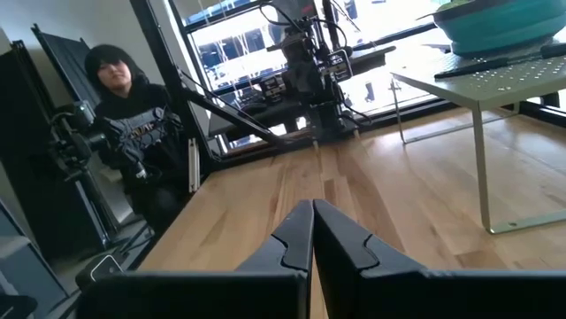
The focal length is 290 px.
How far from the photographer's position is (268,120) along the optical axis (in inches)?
40.88

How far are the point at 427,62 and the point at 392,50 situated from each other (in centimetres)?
64.3

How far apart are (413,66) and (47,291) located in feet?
8.331

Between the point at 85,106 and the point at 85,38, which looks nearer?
the point at 85,106

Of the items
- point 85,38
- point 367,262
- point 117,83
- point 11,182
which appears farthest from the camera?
point 85,38

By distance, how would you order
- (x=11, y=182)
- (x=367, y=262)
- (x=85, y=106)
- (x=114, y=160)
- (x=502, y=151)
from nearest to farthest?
(x=367, y=262) < (x=502, y=151) < (x=85, y=106) < (x=114, y=160) < (x=11, y=182)

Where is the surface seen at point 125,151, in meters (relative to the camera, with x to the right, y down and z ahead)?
(-0.467, -0.021, 0.814)

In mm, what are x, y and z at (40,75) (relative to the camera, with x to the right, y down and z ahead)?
(-2080, -697, 2374)

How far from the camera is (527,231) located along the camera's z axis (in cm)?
29.7

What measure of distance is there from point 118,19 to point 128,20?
101 millimetres

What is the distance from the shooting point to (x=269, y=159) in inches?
29.99

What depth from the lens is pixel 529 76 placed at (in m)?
0.282

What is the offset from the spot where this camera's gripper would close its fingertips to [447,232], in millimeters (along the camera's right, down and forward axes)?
(173, 66, 220)

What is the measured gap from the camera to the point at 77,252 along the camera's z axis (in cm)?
258.6

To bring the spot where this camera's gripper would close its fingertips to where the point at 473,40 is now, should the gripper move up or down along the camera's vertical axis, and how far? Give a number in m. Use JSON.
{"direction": "up", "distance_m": 0.192}

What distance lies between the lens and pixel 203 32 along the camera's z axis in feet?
11.333

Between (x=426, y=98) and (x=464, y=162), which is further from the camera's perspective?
(x=426, y=98)

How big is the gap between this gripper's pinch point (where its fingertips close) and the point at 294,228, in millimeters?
33

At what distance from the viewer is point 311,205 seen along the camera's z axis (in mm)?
98

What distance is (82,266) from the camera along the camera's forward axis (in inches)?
94.28

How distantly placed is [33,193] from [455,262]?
314.7cm

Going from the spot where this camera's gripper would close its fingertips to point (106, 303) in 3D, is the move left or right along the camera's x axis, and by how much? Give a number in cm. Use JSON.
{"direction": "left", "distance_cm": 3.2}

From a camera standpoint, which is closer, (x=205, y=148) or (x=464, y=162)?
(x=464, y=162)

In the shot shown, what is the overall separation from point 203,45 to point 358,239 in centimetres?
385.3

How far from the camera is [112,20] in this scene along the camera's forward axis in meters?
3.222

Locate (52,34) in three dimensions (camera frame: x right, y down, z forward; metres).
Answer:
(-2.157, -1.140, 2.591)

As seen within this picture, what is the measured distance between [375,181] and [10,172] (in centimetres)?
305.7
